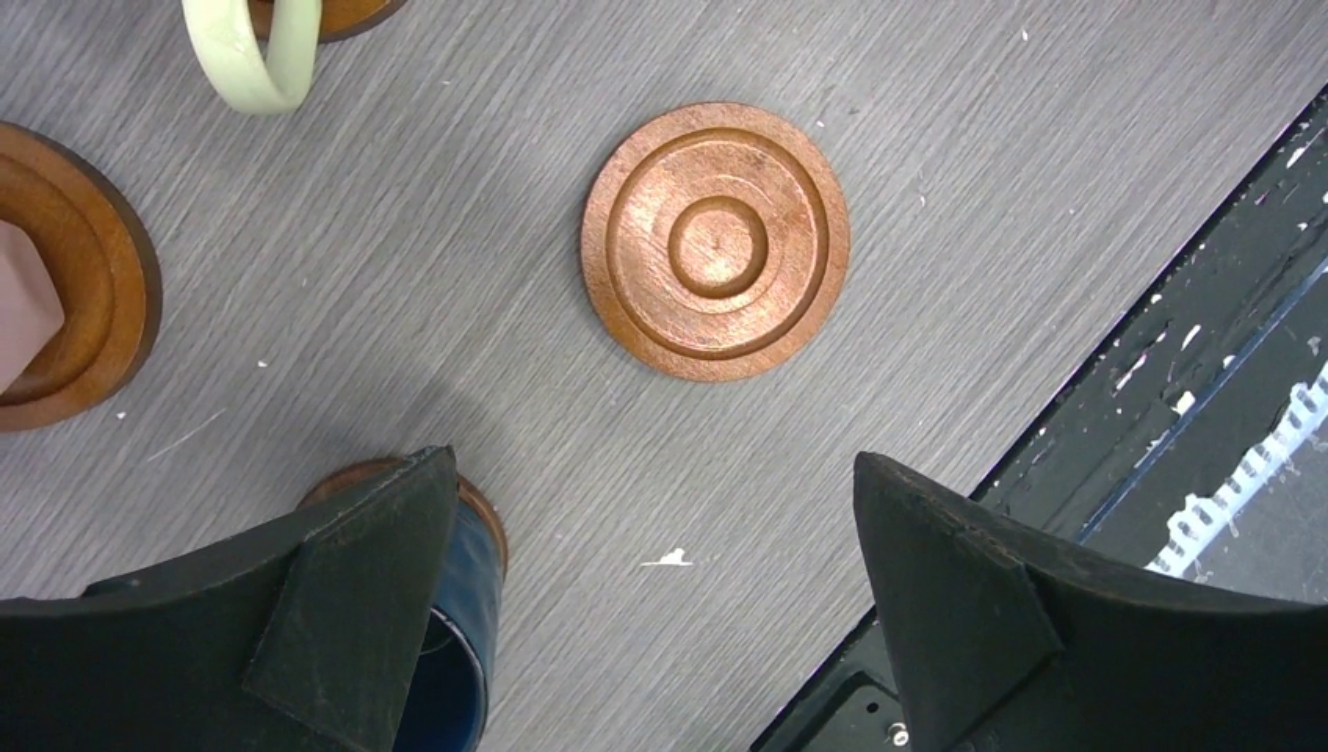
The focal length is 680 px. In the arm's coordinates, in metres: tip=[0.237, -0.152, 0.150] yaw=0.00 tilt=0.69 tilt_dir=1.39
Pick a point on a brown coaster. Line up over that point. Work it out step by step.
Brown coaster: pixel (61, 202)
Spot straight below the gripper: (608, 360)
Gap right in the picture ≈ -0.188 m
Gap up in the picture ≈ 0.061 m
Picture right, in the arm's axes = (cos(yaw), sin(yaw)) = (cos(0.00), sin(0.00)) = (1.000, 0.000)
Picture up, in the arm's axes = (-sin(yaw), cos(yaw)) = (0.000, 1.000)
Move = gap right × picture right + gap up × picture up = -0.188 × (1.000, 0.000) + 0.061 × (0.000, 1.000) = (-0.188, 0.061) m
New position = tip + move = (0.237, -0.152) + (-0.188, 0.061) = (0.049, -0.091) m
Distance to move = √((-0.188)² + 0.061²) = 0.198 m
Lined up before moving (within 0.02 m)? 0.198 ≥ 0.02, so no
